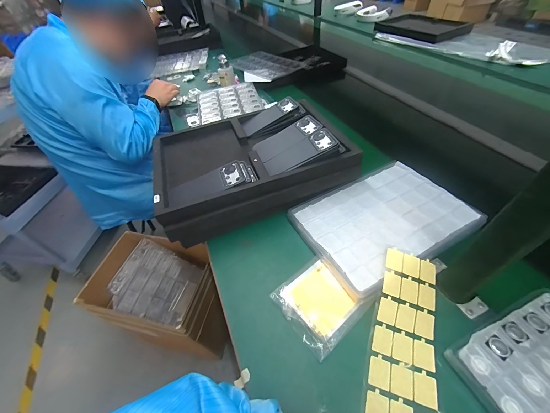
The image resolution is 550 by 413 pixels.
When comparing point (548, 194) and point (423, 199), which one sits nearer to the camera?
point (548, 194)

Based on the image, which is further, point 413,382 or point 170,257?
point 170,257

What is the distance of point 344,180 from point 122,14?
92.6 cm

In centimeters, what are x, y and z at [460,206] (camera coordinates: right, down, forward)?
(37.9, 0.0, 49.0)

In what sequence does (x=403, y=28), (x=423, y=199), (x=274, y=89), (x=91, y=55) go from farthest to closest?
1. (x=403, y=28)
2. (x=274, y=89)
3. (x=91, y=55)
4. (x=423, y=199)

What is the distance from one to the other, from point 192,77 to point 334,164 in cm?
101.0

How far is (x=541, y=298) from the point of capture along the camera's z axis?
15.49 inches

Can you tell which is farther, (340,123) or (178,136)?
(340,123)

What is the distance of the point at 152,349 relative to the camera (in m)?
1.072

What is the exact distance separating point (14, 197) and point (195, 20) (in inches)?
58.62

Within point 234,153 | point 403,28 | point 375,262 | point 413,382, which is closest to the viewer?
point 413,382

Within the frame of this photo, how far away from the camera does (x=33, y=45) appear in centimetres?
62.2

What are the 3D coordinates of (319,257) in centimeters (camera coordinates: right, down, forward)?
(8.4, 9.6, 45.3)

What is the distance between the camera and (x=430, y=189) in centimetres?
52.3

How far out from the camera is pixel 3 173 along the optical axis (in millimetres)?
1243

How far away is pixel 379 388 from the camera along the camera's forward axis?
32.4cm

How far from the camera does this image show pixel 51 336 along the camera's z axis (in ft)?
3.704

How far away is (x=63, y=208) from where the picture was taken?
141.6 cm

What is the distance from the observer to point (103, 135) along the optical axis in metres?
0.714

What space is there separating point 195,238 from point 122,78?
82.6cm

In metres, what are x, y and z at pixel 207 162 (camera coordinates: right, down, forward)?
(-0.157, -0.102, 0.566)

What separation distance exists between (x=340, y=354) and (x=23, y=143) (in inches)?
72.84

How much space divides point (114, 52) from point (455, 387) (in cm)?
125.2
